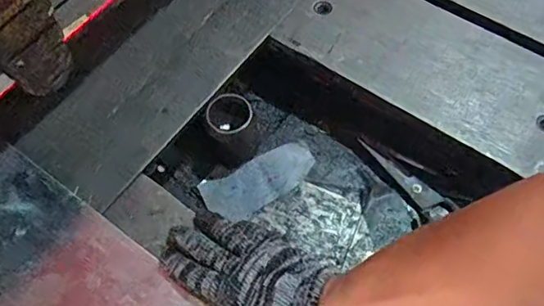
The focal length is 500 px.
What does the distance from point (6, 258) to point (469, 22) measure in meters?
0.599

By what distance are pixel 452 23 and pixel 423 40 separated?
47 mm

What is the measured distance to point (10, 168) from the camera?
0.538m

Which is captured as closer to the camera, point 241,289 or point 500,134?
point 241,289

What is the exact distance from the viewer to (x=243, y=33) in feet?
2.101

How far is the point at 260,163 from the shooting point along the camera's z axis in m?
0.633

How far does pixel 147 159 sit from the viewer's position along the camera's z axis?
1.821ft

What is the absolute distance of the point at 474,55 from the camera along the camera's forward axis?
60.6 cm

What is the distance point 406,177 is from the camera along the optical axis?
610 mm

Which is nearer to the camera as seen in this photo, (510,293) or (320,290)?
(510,293)

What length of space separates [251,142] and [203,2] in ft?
0.638

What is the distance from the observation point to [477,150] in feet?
1.819

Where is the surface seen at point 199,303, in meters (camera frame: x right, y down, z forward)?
(-0.069, 0.143, 0.474)

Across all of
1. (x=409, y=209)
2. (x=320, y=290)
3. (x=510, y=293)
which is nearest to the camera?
(x=510, y=293)

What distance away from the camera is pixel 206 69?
61.9 cm

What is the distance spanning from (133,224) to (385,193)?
0.300 m

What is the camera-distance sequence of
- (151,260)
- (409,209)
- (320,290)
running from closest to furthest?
(320,290) → (151,260) → (409,209)

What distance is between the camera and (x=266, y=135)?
2.173 feet

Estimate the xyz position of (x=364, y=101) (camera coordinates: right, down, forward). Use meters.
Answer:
(0.114, -0.063, 0.607)

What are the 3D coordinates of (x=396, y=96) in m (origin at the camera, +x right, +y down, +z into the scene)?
(0.147, -0.067, 0.582)

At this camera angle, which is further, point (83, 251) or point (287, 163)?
point (287, 163)

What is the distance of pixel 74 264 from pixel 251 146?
0.873 feet
